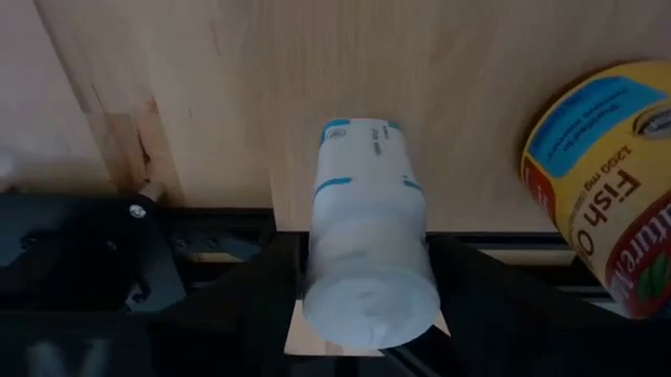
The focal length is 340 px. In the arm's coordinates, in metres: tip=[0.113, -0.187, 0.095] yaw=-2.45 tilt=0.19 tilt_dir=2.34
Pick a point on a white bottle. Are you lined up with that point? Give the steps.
White bottle: at (365, 261)
Where the gripper would land: (369, 251)
Gap right in the picture ≈ -0.003 m
Gap up in the picture ≈ 0.013 m (measured in the arm's xy plane; from this camera angle, the point appears below the landing spot)
Picture right, in the arm's axes = (cos(yaw), sin(yaw)) = (cos(-2.45), sin(-2.45)) = (-0.770, -0.638)
Picture up, in the arm's axes = (-sin(yaw), cos(yaw)) = (0.638, -0.770)
Move = gap right × picture right + gap up × picture up = -0.003 × (-0.770, -0.638) + 0.013 × (0.638, -0.770) = (0.011, -0.008) m
Target = tip + move = (0.113, -0.187) + (0.011, -0.008) = (0.124, -0.195) m
Distance to move = √(0.011² + (-0.008)²) = 0.014 m
Lined up (within 0.02 m)? 0.014 < 0.02, so yes
